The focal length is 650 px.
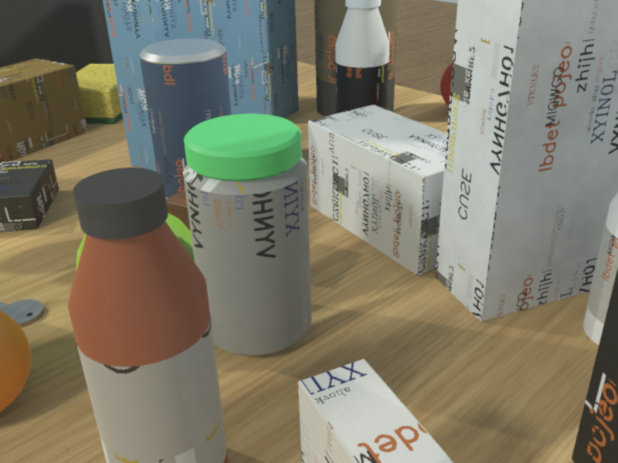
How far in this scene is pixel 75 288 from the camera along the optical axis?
22.8 cm

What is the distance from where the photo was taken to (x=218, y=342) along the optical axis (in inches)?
14.13

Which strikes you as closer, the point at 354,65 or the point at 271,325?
the point at 271,325

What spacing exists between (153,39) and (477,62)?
293mm

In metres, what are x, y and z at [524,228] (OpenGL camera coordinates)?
(0.120, 0.002, -0.362)

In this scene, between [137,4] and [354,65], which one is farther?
[354,65]

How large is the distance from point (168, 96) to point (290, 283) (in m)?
0.21

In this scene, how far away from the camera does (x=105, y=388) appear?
235 mm

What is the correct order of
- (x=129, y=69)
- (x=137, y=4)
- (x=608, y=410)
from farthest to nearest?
(x=129, y=69)
(x=137, y=4)
(x=608, y=410)

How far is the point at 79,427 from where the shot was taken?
0.32 meters

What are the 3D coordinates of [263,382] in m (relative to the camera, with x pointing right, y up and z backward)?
(-0.024, -0.080, -0.344)

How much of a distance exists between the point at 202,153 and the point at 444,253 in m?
0.18

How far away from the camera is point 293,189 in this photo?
0.32 m

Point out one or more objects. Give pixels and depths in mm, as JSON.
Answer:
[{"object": "can", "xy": [181, 98], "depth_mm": 484}, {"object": "bottle", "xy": [361, 58], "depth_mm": 553}, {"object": "key", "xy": [23, 311], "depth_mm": 400}]

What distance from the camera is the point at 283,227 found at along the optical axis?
1.062ft

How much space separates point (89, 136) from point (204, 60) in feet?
0.84

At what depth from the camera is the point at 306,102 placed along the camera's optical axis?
76.4 centimetres

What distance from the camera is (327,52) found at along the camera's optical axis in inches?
26.73
